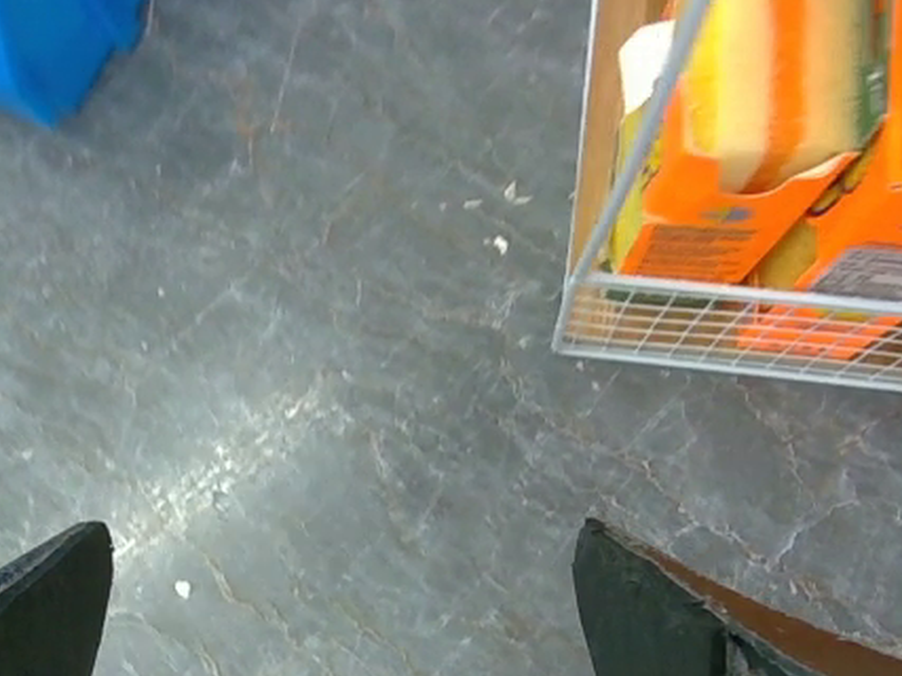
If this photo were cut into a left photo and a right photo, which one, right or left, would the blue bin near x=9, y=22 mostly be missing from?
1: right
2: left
1
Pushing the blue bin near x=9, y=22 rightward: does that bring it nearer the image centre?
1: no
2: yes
2
